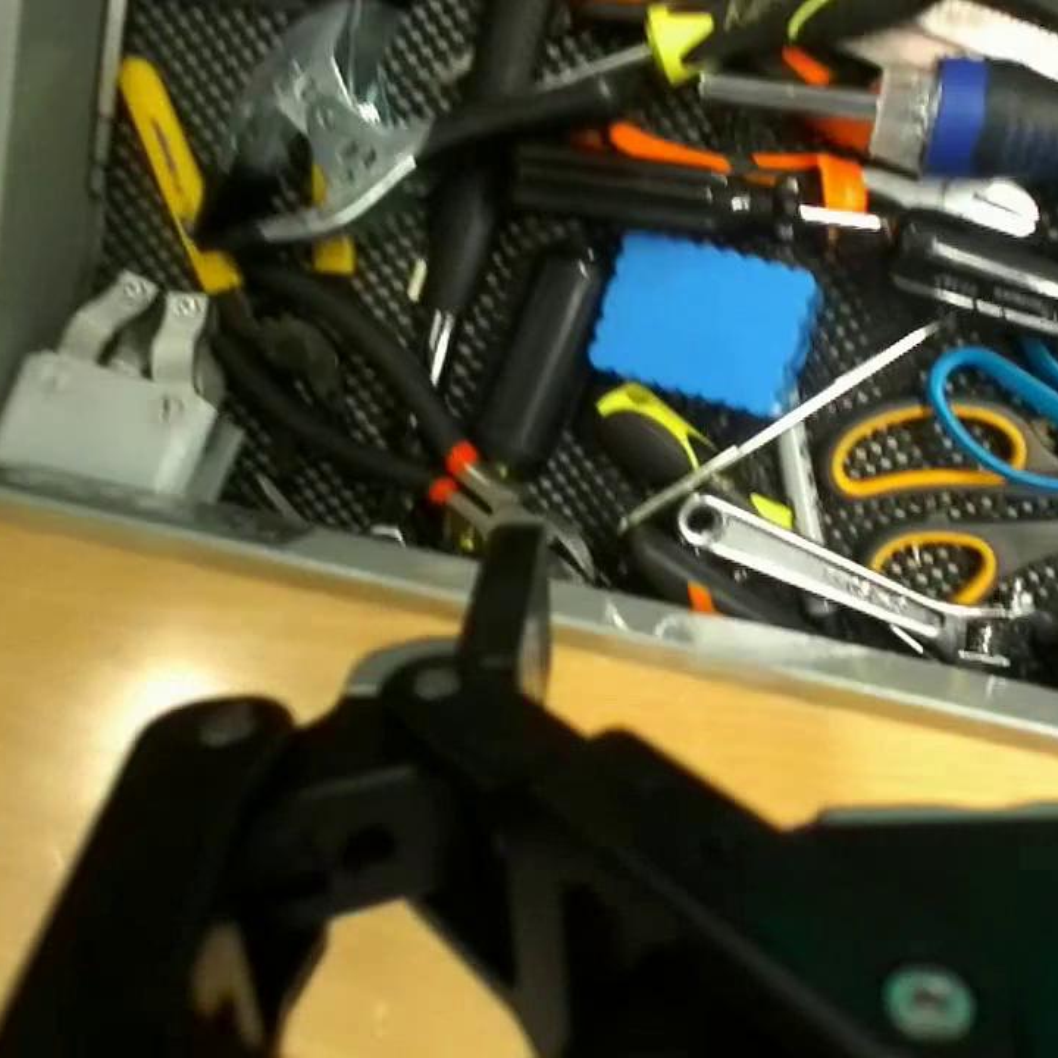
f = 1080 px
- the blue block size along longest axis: 7.2cm.
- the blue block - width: 5.0cm.
